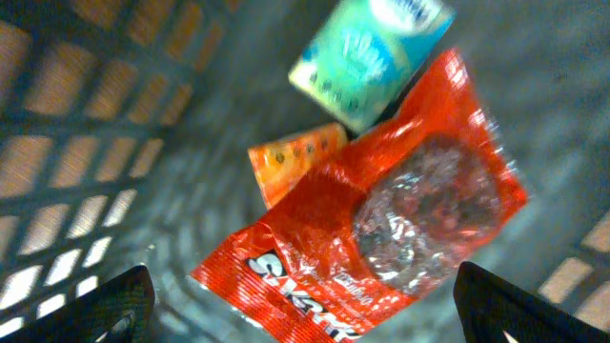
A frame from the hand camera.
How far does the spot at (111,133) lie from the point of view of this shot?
roughly 14.1 cm
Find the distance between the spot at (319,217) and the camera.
roughly 13.9 cm
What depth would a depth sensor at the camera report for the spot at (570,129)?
roughly 17.8 cm
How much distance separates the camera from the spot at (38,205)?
roughly 12.8 cm
